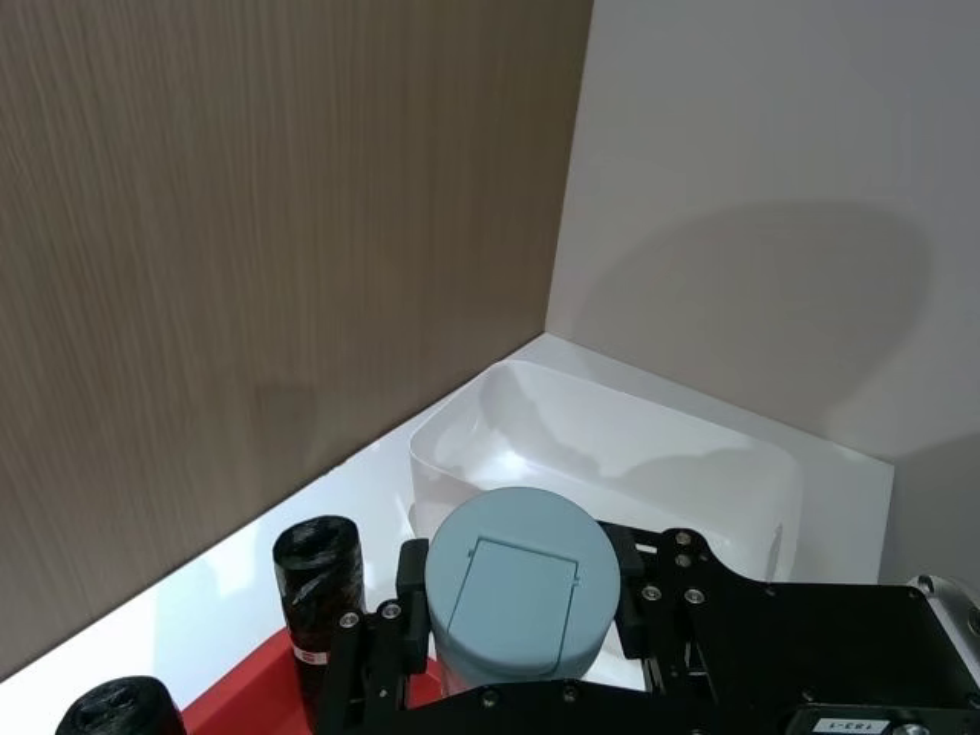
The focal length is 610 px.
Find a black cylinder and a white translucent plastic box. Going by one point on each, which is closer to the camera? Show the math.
Black cylinder: at (317, 552), depth ~ 32.6 cm
White translucent plastic box: at (645, 466), depth ~ 60.2 cm
Comparison: 32.6 < 60.2
Answer: black cylinder
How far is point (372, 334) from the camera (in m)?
0.611
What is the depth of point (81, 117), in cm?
33.6
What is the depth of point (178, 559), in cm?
50.5
